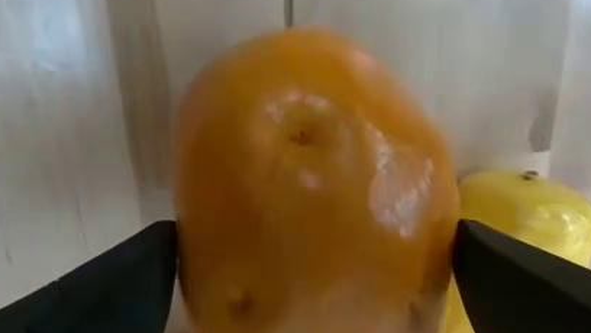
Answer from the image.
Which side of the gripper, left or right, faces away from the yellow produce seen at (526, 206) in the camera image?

left

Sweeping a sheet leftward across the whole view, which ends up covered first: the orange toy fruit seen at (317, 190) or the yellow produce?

the yellow produce

